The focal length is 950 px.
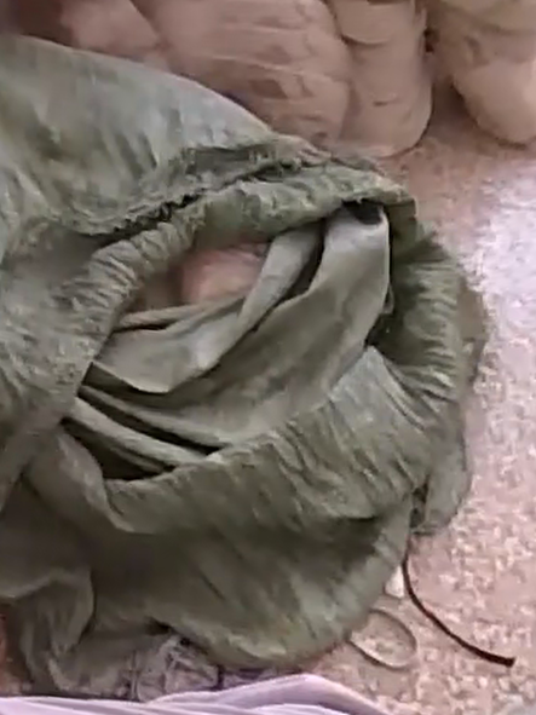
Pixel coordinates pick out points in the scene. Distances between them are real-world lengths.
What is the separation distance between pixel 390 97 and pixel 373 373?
0.467 metres

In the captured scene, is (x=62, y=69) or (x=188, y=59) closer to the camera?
(x=62, y=69)

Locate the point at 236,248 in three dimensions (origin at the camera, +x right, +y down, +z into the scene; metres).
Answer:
(-0.031, -0.103, 0.898)

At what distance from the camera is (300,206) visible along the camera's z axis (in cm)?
87.6

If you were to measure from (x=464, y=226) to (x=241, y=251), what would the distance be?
16.87 inches

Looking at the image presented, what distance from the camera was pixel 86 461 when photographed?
30.97 inches

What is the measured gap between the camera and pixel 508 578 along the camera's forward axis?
92.6 centimetres

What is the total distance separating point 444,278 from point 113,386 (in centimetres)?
36.9

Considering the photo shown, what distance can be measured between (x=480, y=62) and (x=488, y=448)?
21.02 inches

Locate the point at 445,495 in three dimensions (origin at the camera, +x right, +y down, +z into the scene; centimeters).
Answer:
(17.0, 13.4, 95.9)

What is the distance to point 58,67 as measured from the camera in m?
1.020

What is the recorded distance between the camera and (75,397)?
784 millimetres

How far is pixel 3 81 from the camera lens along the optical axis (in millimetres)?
1006

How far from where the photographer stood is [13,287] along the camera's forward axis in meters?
0.841

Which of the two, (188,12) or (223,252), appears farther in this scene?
(188,12)

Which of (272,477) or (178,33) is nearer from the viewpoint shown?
(272,477)

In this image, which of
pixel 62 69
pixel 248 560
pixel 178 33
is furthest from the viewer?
pixel 178 33

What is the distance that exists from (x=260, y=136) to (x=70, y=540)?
43.7 centimetres

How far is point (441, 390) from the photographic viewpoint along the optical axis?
3.027 ft

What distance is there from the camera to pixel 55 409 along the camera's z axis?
2.528ft

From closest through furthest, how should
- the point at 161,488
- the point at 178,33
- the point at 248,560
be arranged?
the point at 161,488, the point at 248,560, the point at 178,33

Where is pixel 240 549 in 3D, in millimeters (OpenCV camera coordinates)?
(-27, 177, 885)

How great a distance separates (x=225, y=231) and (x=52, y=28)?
477mm
